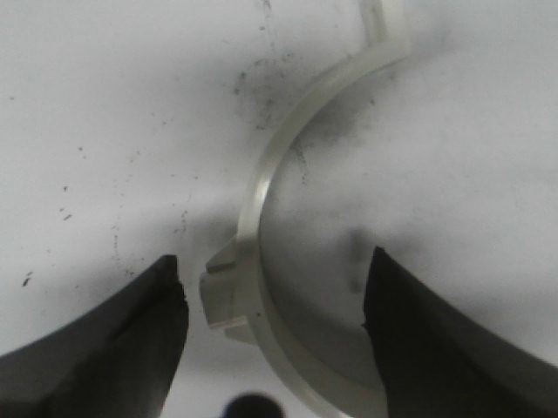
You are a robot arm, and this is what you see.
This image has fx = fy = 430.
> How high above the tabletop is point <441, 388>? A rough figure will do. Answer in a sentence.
Its height is 6 centimeters.
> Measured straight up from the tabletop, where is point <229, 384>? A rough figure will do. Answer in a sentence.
Its height is 0 centimeters.
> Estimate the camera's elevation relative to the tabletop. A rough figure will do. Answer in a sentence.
It's 14 centimeters up.
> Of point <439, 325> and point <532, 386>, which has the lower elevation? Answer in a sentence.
It's point <439, 325>.
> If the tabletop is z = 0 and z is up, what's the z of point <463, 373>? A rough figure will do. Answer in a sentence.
Its height is 7 centimeters.
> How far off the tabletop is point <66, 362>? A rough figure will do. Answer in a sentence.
Its height is 7 centimeters.
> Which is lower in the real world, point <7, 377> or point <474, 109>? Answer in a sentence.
Point <474, 109> is lower.
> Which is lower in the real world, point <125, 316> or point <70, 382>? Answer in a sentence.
Point <125, 316> is lower.
